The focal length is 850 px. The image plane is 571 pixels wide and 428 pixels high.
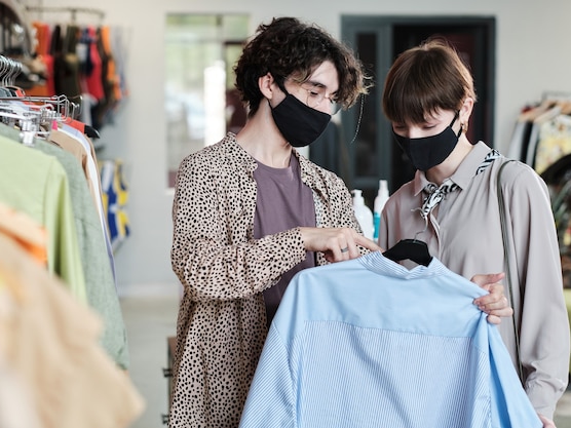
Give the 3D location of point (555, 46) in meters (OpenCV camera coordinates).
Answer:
(2.39, -1.49, 7.61)

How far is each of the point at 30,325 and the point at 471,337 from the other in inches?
45.1

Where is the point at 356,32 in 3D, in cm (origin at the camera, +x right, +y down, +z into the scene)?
(62, -157, 739)

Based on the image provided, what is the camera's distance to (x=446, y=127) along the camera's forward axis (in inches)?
78.9

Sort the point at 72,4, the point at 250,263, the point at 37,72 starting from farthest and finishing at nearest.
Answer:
the point at 72,4 → the point at 37,72 → the point at 250,263

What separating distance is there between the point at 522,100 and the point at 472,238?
6.03m

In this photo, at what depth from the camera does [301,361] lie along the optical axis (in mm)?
1815

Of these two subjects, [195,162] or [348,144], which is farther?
[348,144]

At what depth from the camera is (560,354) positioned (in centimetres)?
183

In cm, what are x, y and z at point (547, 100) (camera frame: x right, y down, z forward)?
(230, -100, 753)

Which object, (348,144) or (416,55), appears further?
(348,144)

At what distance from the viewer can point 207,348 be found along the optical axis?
75.9 inches

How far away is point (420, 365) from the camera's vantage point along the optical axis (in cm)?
180

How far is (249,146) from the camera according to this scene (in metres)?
2.01

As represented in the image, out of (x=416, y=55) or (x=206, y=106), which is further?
(x=206, y=106)

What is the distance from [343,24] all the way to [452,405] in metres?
5.92

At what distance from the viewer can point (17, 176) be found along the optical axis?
3.98 ft

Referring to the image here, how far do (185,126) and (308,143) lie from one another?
19.0ft

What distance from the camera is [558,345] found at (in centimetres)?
183

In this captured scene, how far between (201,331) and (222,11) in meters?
5.58

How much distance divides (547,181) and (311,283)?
483cm

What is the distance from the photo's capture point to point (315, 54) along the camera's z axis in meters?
1.93

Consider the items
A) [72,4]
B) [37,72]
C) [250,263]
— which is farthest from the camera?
[72,4]
